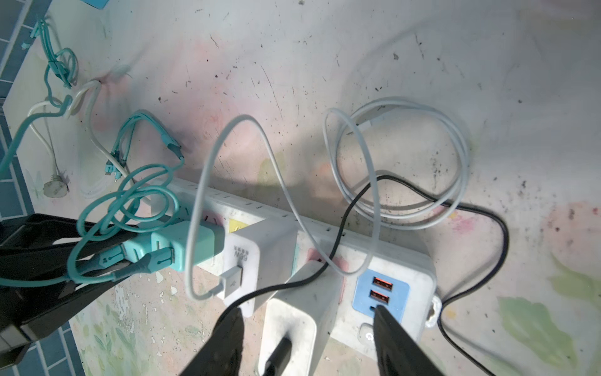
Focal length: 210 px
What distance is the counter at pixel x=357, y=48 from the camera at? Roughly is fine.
16 cm

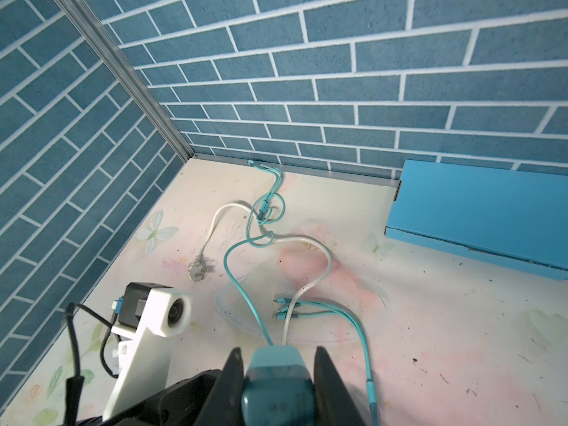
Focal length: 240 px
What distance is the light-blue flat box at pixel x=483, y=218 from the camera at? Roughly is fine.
33 cm

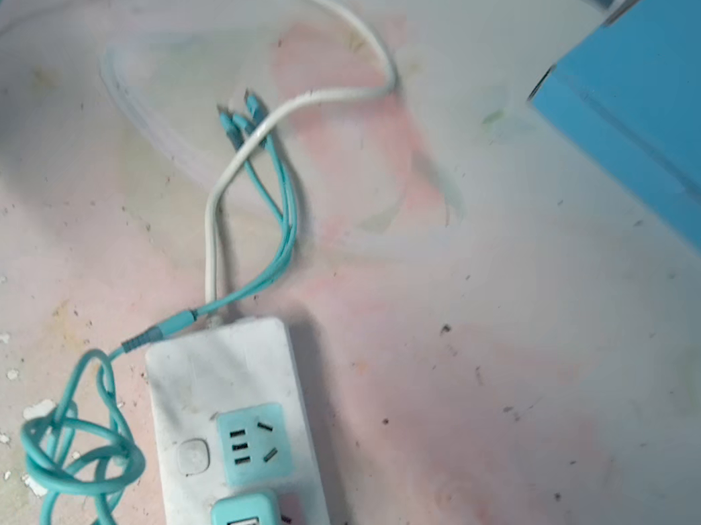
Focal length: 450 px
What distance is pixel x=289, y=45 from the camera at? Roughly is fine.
35 cm

